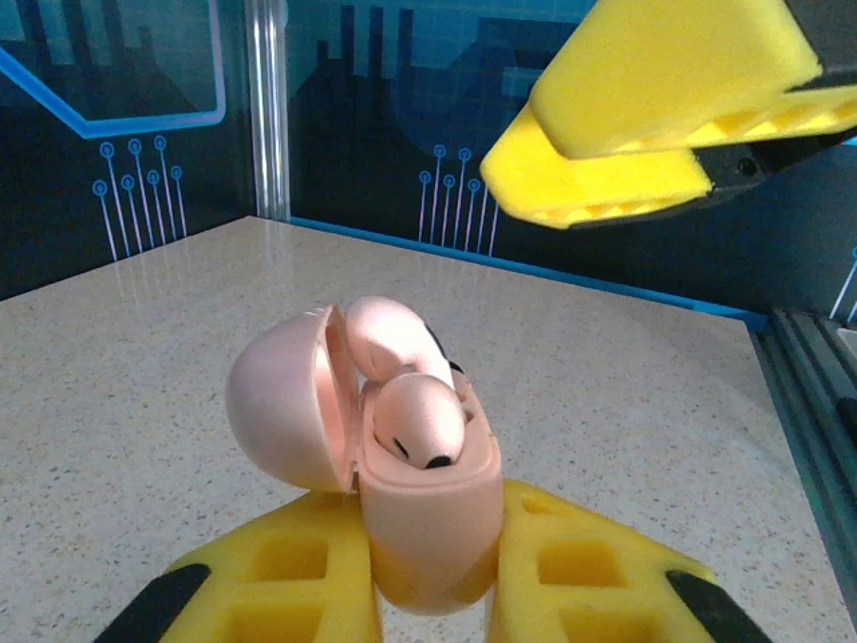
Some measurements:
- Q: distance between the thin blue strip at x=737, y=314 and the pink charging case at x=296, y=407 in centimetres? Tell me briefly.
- Somewhere around 71 centimeters.
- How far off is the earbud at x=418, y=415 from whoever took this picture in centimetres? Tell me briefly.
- That's 7 centimeters.
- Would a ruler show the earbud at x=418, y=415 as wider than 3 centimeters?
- No
